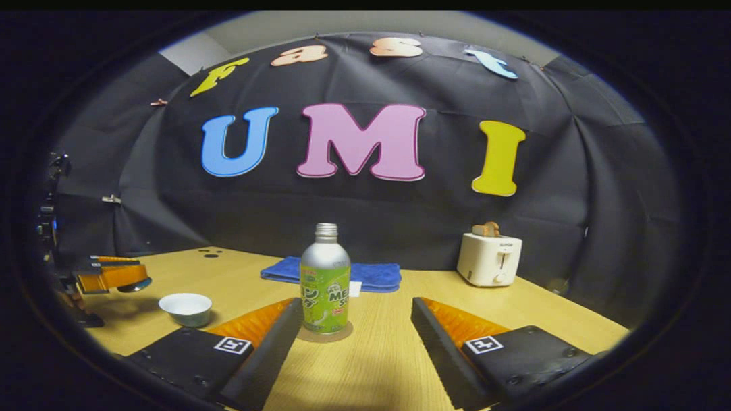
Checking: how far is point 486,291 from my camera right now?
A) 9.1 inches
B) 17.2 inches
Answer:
B)
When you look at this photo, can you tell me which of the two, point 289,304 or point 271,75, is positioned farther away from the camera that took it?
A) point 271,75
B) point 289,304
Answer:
A)
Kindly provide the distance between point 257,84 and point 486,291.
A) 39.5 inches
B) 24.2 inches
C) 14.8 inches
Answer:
A)
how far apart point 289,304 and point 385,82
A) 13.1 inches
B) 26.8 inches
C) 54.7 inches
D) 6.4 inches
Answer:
B)
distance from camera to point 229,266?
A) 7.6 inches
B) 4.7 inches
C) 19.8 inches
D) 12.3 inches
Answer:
C)
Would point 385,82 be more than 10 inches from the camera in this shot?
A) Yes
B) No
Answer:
A)
